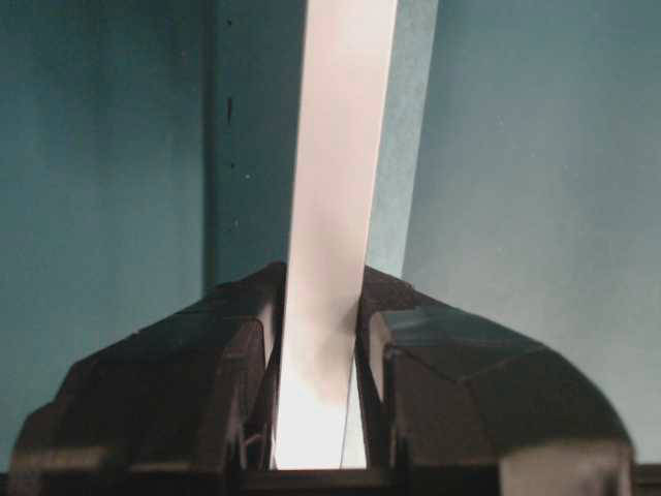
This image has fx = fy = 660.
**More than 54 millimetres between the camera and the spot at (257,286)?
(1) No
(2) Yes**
(2)

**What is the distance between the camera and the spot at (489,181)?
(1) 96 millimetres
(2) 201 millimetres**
(2)

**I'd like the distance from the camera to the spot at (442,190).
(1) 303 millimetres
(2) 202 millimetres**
(2)

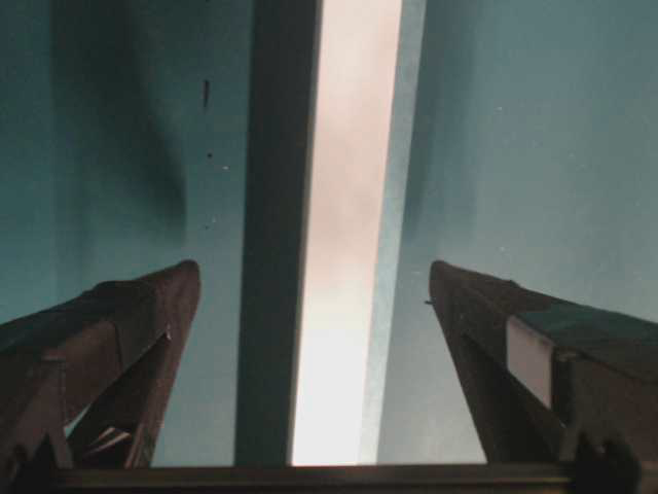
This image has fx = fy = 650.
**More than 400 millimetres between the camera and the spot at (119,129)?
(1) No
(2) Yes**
(1)

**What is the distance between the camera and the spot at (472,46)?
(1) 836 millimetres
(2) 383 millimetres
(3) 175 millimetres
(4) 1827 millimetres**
(3)

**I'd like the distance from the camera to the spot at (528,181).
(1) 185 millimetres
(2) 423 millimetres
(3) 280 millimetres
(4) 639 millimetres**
(1)

